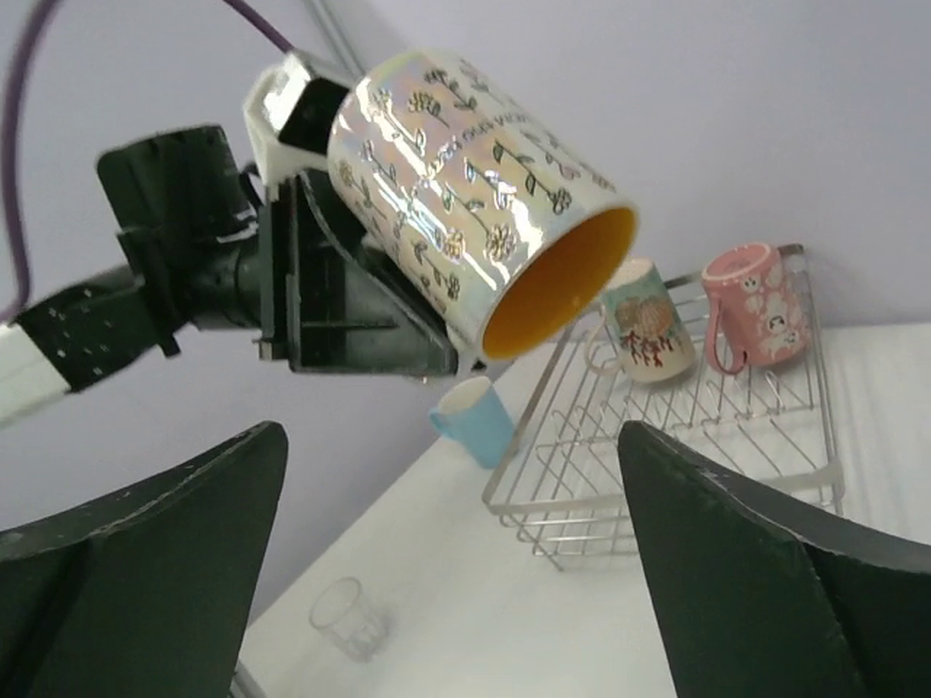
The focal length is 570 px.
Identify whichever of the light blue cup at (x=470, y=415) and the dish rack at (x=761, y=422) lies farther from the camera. Farther: the light blue cup
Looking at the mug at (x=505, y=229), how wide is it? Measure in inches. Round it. Looks like 3 inches.
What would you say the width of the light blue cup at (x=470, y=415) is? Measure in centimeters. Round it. About 11 centimeters.
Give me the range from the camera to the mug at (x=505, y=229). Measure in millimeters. Maybe 205 millimeters.
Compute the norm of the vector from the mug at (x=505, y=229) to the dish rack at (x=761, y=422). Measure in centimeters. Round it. It's about 51 centimeters.
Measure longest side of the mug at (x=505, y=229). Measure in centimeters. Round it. 14 centimeters end to end.
